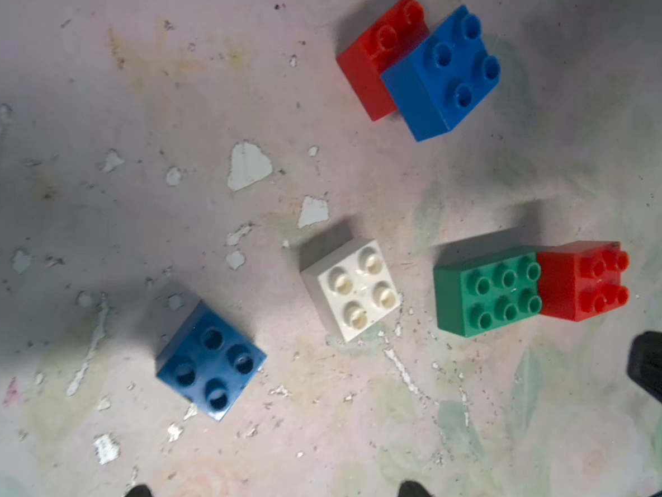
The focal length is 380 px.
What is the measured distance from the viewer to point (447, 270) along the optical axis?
197 mm

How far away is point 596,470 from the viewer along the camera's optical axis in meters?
0.28

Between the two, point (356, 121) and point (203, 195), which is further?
point (356, 121)

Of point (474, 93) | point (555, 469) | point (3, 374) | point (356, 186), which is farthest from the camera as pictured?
point (555, 469)

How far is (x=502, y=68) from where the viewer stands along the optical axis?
0.22 m

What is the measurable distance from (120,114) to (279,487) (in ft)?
0.56

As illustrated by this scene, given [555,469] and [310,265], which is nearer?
[310,265]

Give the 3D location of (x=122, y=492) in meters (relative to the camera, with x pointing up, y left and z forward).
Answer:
(-0.096, 0.088, 0.141)

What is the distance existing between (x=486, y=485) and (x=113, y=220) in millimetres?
248

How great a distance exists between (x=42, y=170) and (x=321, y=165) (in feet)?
0.36

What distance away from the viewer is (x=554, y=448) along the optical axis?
259mm

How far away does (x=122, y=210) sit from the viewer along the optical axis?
0.14 m

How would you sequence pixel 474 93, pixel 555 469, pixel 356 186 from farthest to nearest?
pixel 555 469 > pixel 356 186 > pixel 474 93

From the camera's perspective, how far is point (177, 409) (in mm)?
150

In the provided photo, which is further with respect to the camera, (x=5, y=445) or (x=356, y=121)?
(x=356, y=121)

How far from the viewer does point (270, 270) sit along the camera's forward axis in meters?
0.17

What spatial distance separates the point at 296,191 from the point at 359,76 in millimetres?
53

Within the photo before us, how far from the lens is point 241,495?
6.50 inches

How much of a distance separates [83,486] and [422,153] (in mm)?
206

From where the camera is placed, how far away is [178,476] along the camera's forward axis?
0.15m

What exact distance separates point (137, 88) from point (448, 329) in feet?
0.58

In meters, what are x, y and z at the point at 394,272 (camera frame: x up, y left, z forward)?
(-0.012, -0.030, 0.194)

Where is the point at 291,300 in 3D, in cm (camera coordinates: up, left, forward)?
(-2.3, 1.9, 17.1)
